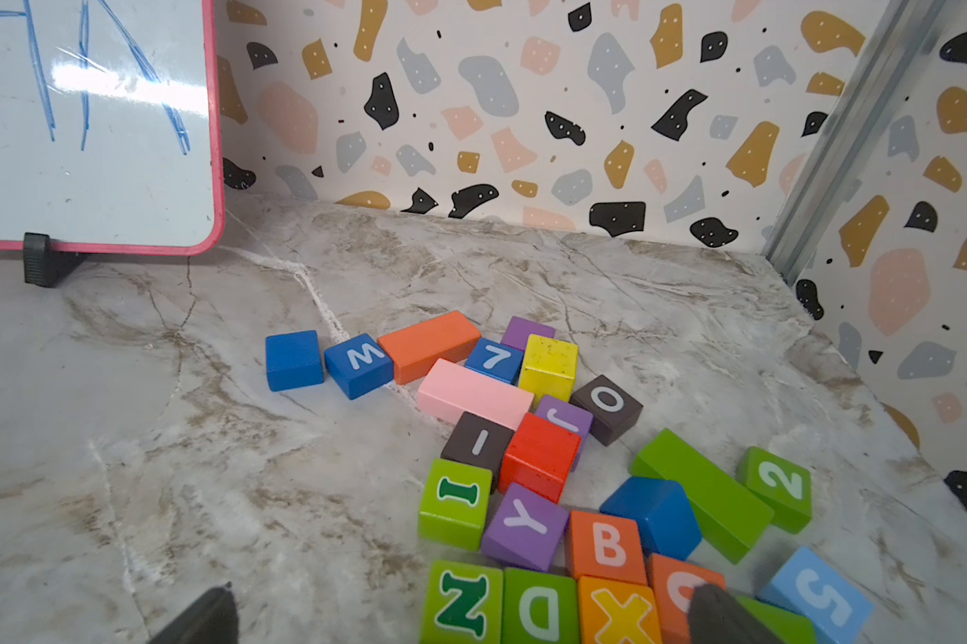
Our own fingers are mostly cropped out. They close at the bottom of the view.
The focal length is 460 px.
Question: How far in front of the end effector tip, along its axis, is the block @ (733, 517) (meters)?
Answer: 0.096 meters.

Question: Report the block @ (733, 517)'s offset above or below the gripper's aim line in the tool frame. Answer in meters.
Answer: Down by 0.072 meters.

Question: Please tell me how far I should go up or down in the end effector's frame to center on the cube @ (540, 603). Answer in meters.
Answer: Down by 0.073 meters.

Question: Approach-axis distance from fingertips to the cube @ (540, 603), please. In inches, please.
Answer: 2.2 inches.

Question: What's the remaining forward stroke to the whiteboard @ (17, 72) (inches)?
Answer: 10.6 inches.

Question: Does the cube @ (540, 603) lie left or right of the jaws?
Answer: Right.

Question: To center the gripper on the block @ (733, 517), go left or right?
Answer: Right.

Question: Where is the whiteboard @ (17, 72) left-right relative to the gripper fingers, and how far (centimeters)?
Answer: Left by 28.6 centimeters.

